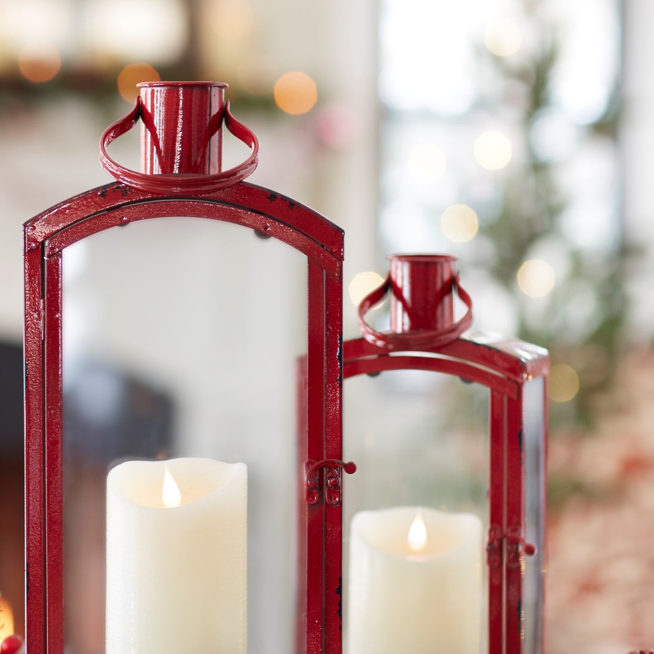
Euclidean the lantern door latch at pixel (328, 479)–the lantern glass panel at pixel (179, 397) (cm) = 13.4
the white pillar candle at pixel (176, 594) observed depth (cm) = 84.1
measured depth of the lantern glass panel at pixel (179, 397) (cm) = 93.5
